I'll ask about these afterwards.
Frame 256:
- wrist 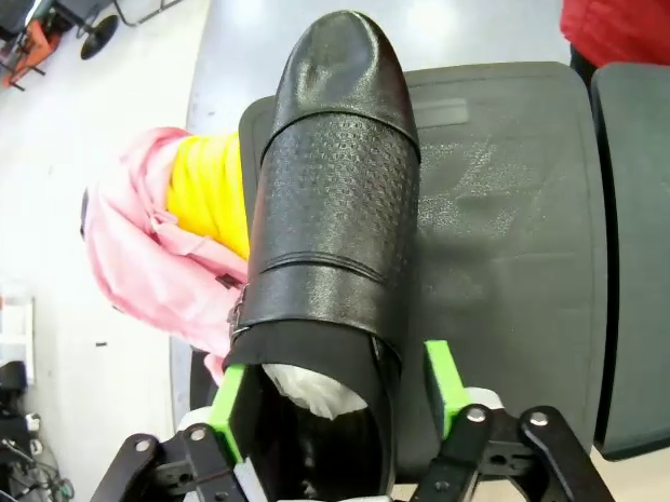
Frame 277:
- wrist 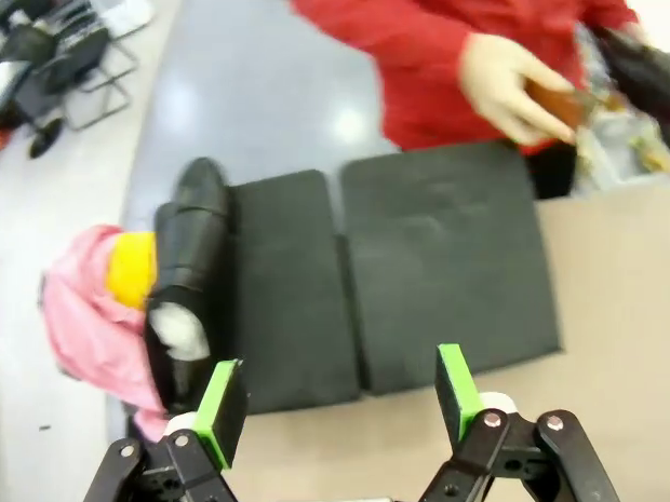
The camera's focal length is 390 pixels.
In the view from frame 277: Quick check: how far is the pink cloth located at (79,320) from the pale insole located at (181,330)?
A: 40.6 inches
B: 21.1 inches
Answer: B
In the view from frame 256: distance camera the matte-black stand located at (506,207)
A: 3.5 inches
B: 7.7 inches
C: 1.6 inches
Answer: B
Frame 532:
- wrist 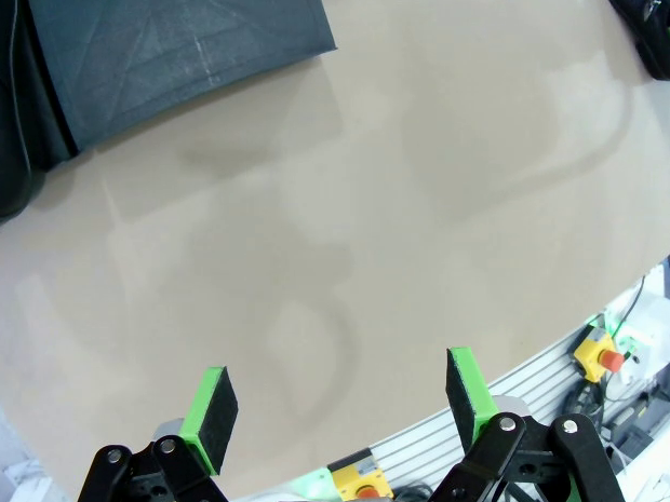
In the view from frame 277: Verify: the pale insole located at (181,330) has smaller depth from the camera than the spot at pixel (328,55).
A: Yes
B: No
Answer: A
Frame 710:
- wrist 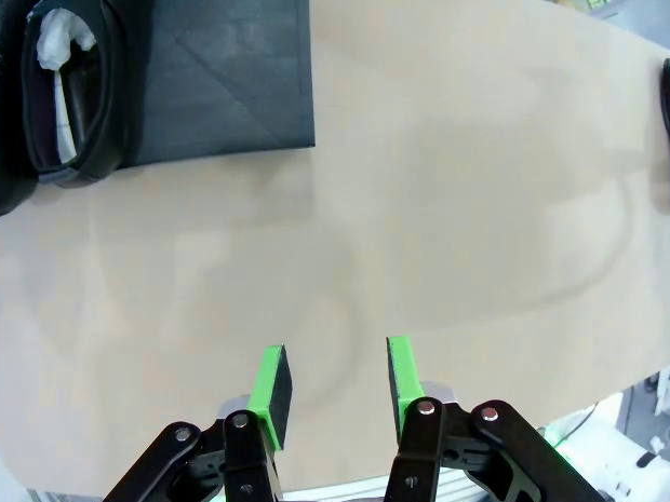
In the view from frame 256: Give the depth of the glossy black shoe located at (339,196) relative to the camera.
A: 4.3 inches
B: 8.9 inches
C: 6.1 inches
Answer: C
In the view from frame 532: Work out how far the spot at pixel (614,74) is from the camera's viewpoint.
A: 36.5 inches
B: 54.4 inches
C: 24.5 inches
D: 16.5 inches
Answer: D
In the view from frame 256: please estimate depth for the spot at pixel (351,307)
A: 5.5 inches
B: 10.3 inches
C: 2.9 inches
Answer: A
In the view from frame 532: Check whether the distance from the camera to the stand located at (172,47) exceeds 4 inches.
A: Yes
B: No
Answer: A
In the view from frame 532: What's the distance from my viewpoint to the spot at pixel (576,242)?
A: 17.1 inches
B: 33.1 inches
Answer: A
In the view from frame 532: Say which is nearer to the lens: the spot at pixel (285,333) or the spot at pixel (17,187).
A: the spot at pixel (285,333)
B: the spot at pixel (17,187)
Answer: B
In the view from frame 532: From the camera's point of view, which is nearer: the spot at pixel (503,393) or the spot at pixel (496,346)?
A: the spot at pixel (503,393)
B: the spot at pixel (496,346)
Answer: B
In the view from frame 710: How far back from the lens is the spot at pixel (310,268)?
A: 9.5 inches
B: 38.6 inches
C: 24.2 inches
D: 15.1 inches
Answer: D
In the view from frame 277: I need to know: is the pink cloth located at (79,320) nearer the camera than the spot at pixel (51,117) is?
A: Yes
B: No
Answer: A
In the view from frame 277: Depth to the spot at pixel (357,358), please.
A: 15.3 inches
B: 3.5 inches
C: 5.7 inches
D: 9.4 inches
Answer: A
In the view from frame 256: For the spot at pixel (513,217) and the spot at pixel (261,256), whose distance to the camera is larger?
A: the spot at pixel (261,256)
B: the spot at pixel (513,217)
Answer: B
